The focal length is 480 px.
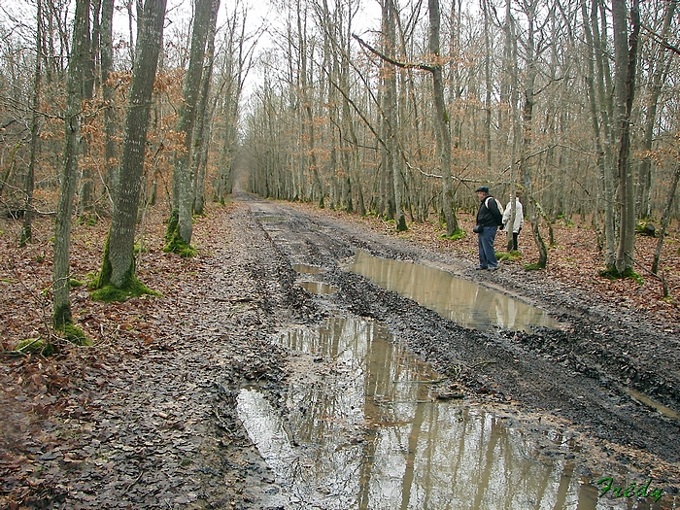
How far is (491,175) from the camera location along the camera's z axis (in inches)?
1216

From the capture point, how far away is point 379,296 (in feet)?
32.6

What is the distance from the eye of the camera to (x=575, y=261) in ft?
48.7

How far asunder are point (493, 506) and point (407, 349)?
3.38m

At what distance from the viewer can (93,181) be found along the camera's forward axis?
21.4 metres

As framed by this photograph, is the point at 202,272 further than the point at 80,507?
Yes

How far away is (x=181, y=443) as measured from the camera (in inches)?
165

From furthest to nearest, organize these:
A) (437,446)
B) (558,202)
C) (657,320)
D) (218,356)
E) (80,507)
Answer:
(558,202), (657,320), (218,356), (437,446), (80,507)

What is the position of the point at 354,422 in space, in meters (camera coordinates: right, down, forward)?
(0.14, 1.68, 4.82)

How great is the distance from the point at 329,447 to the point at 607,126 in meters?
14.4

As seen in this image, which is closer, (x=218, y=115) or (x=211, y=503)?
(x=211, y=503)

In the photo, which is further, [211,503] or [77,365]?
[77,365]

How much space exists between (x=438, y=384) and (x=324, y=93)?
3884 cm

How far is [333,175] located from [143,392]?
110 ft

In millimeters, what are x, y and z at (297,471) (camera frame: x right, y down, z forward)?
(-350, 1795, 3965)

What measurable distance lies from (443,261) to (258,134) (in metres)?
66.6

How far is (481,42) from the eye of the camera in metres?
29.4

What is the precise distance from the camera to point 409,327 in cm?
791

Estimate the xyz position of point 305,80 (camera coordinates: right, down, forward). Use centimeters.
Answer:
(-299, -1517, 4150)

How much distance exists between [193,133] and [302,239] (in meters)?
6.16

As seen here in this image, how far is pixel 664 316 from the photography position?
27.3 feet

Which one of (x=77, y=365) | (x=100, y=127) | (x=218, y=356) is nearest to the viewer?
(x=77, y=365)

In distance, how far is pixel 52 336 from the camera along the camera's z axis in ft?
18.1
